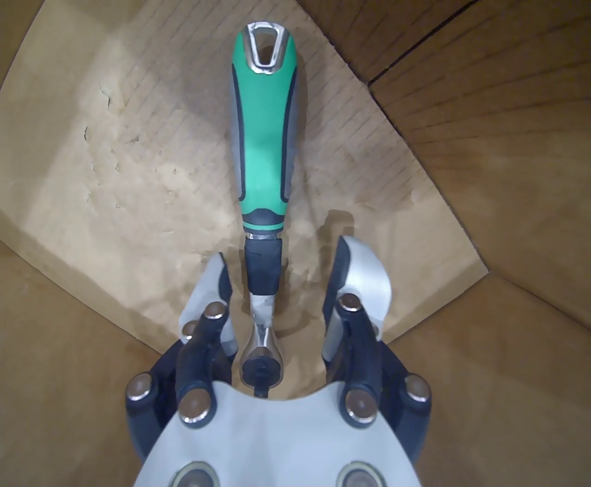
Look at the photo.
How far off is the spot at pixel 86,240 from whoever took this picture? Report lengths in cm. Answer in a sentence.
The distance between the lens and the spot at pixel 86,240 is 14.3 centimetres.

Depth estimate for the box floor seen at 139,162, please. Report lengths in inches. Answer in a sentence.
From where the picture was taken, the box floor seen at 139,162 is about 5.1 inches away.

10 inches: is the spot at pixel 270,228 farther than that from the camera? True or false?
false

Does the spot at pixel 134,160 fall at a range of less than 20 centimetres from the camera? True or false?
true

